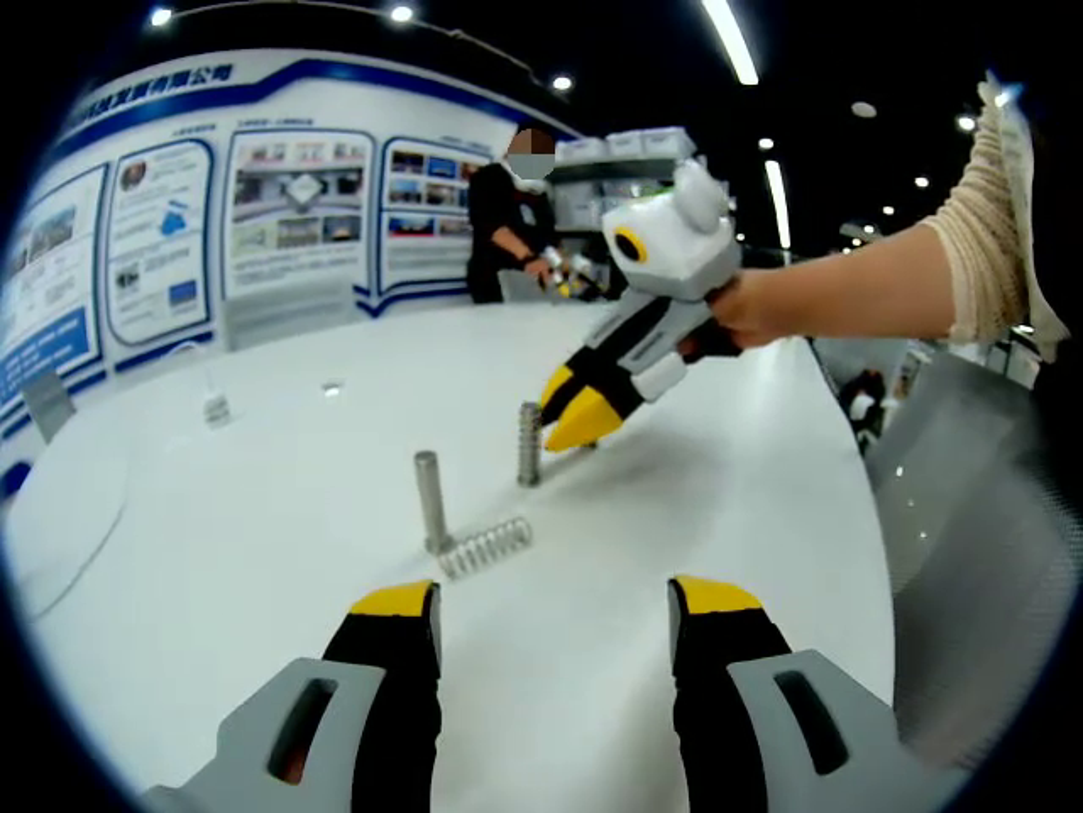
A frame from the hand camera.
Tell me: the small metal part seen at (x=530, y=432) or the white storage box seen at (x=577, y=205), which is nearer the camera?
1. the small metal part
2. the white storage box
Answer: 1
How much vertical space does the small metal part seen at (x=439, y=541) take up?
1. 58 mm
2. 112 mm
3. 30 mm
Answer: 1
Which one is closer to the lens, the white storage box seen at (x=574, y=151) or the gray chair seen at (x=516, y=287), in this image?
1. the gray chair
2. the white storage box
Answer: 1
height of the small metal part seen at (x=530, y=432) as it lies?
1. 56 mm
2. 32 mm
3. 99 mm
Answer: 1
